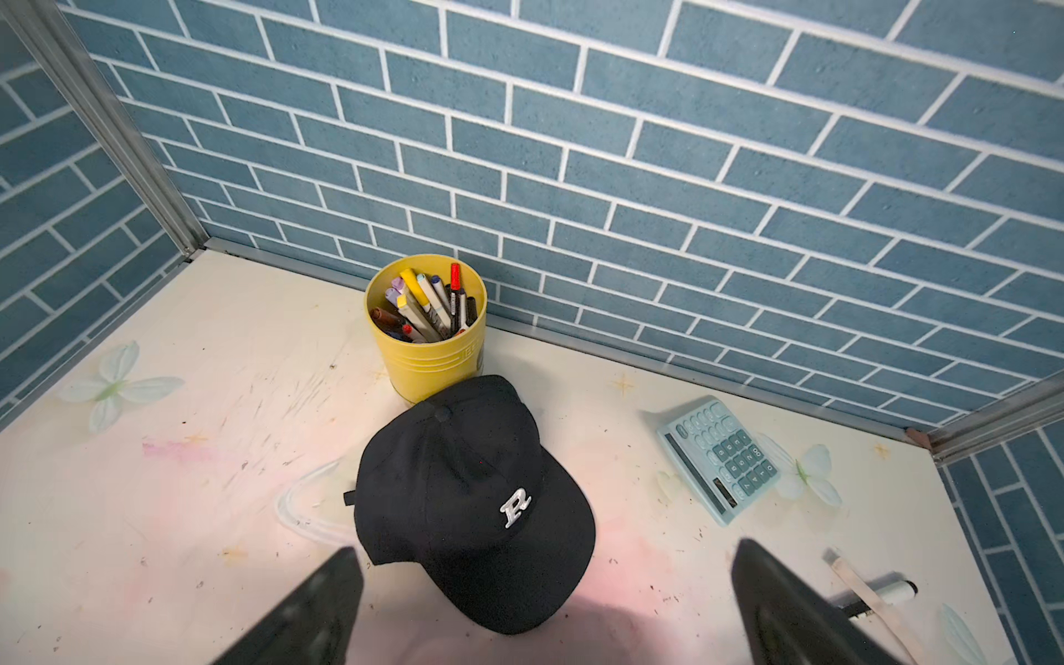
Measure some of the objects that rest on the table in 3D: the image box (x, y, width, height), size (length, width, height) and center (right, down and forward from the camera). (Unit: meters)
yellow bucket: [365, 254, 122, 149], [0.121, 0.117, 0.154], [-0.118, 0.021, 0.441] m
calculator: [657, 398, 122, 128], [0.122, 0.119, 0.035], [0.235, 0.151, 0.473] m

